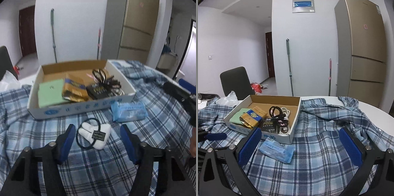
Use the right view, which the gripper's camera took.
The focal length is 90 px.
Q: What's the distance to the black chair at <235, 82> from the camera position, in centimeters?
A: Looks like 91.2 cm.
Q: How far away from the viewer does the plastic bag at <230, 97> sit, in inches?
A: Maybe 16.3 in.
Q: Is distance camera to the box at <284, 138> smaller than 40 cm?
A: yes
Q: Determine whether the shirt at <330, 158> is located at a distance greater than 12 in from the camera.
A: no
